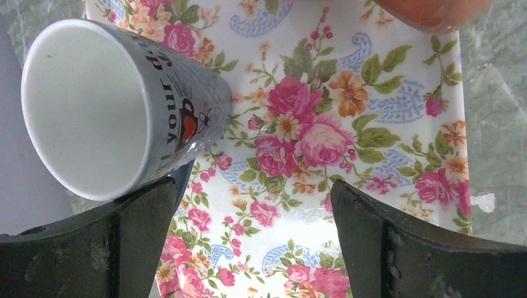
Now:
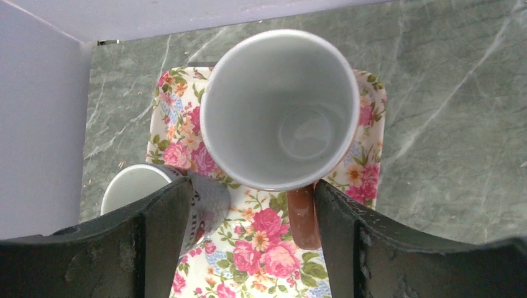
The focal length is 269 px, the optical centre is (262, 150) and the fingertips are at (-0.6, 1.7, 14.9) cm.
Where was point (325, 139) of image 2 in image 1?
out of view
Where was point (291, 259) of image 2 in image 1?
[337, 135]
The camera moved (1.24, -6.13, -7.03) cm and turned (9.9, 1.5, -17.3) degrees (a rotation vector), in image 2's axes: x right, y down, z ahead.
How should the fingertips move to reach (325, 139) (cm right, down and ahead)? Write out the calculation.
Match in image 1: out of view, so can't triangulate
Depth: about 20.7 cm
Right of the camera = (x - centre x) * depth / focal length = (325 - 262) * 20.7 / 269 = 4.8 cm
Down from the camera = (y - centre y) * depth / focal length = (139 - 150) * 20.7 / 269 = -0.8 cm
From the fingertips = (right, down, depth) - fingertips = (4.8, -0.8, 20.7) - (-0.6, 1.7, 14.9) = (5.4, -2.5, 5.8) cm
Between the fingers? no
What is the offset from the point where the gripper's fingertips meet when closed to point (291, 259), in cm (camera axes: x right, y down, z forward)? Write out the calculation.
Match in image 1: (337, 135)
Lens distortion: small
Without the rotation = (337, 135) rotated by (-9.9, -1.5, 17.3) degrees = (324, 203)
Parallax in y = 203 - 259 = -56 px
Pixels from centre = 203 - 150 = 53 px
Depth = (focal length * move down - pixels from centre * move ahead) / parallax = (269 * (-6.13) - 53 * (-7.03)) / (-56) = (-1648.97 - (-372.59)) / (-56) = -1276.38 / (-56) = 22.8 cm
Right of the camera = (x - centre x) * depth / focal length = (291 - 262) * 22.8 / 269 = 2.5 cm
Down from the camera = (y - centre y) * depth / focal length = (259 - 150) * 22.8 / 269 = 9.2 cm
From the fingertips = (right, down, depth) - fingertips = (2.5, 9.2, 22.8) - (-0.6, 1.7, 14.9) = (3.1, 7.5, 7.9) cm
Between the fingers? no
